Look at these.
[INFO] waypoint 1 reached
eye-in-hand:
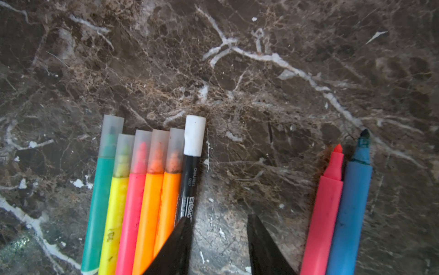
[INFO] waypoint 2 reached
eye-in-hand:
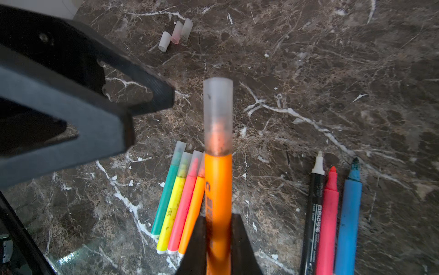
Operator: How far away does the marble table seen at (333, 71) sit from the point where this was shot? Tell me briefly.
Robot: I'd estimate 8.3 inches.
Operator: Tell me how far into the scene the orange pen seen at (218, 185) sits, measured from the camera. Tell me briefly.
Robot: I'd estimate 3.1 inches.
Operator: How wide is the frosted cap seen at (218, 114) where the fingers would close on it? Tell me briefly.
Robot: Around 0.6 inches, I'd say.
